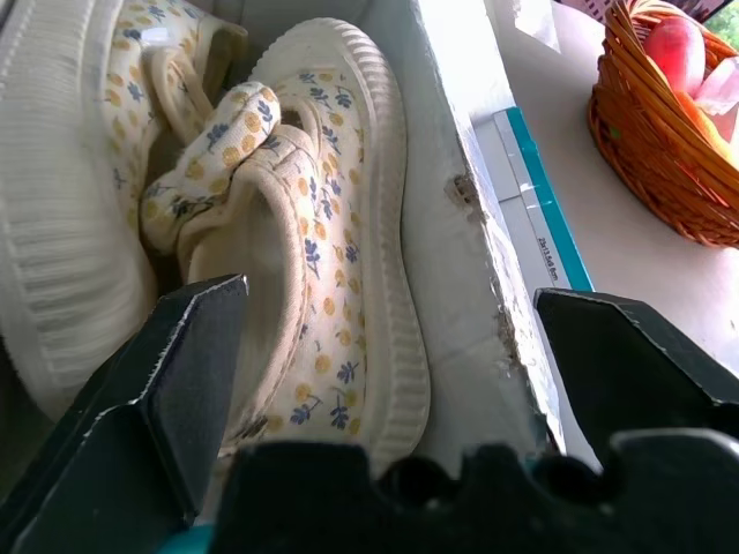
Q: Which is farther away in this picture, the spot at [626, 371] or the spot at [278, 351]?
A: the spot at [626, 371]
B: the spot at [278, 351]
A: B
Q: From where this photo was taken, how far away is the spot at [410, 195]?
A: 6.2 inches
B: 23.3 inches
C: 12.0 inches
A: A
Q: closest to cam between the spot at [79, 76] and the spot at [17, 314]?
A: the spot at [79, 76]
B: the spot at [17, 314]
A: B
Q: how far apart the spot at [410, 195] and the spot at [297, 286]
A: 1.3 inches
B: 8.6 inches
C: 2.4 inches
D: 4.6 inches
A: C
